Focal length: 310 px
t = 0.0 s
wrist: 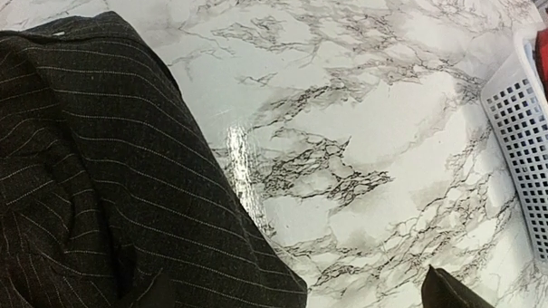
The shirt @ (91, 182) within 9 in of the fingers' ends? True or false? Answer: true
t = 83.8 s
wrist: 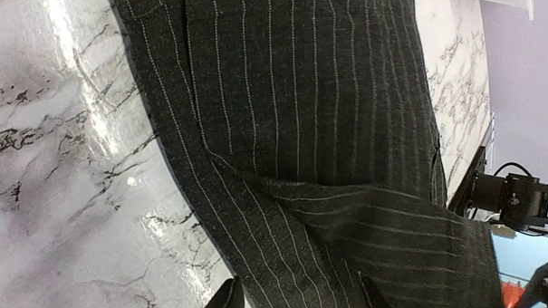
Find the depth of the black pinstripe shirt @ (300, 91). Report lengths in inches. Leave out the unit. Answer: 5.8
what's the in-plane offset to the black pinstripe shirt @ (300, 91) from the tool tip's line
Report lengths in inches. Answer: right: 0.0 / up: 1.7
